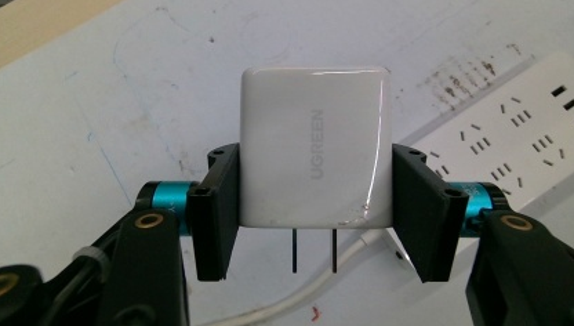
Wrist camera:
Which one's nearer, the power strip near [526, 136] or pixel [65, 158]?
power strip near [526, 136]
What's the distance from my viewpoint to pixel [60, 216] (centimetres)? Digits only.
26.8
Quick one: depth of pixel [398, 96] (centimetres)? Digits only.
27.9
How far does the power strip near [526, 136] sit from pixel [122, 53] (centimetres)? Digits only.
37.2
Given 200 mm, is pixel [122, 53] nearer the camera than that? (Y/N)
N
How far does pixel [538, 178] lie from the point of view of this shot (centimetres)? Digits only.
23.1
